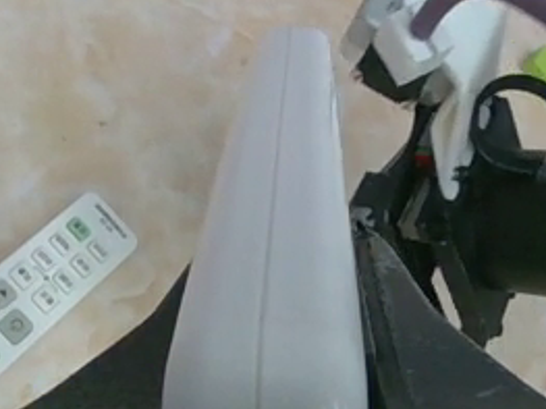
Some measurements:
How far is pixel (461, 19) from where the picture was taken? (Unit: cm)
30.1 cm from the camera.
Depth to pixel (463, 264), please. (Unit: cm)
Around 33.4 cm.
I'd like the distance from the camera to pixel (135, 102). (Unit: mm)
The depth is 474 mm.
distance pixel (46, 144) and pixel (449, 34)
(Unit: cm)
My estimate is 22.5 cm.
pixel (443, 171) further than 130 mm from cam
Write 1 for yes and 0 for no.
1
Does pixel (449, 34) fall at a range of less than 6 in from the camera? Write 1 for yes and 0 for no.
0
